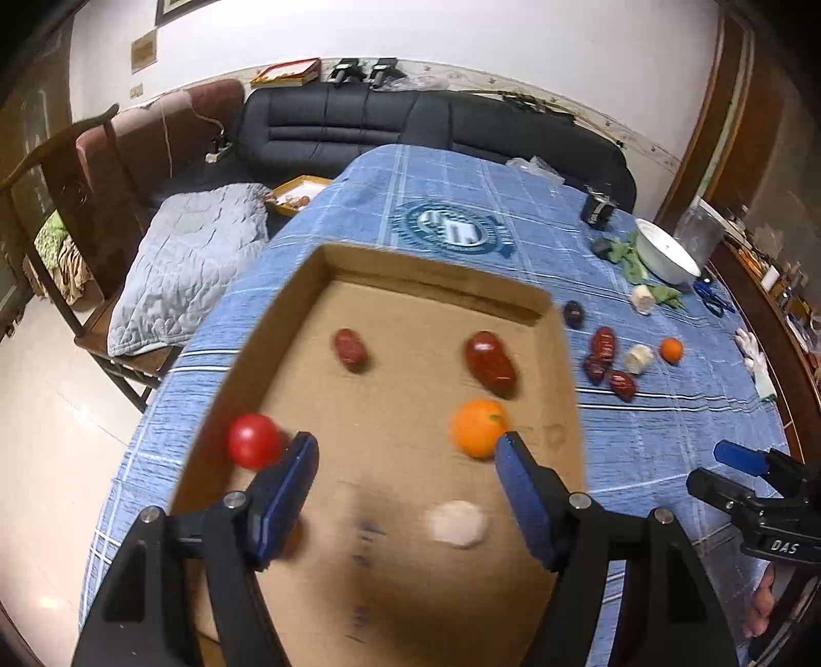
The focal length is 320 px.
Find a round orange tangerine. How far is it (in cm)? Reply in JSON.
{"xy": [477, 425], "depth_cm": 16.9}
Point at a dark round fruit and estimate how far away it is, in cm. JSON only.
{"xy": [574, 313], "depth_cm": 26.9}
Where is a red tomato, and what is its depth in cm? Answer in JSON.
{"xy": [255, 440], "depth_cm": 14.7}
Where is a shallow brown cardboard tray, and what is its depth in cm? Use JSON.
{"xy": [363, 589], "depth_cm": 12.8}
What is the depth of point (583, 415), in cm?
21.7
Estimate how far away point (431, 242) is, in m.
0.328
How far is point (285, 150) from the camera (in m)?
1.074
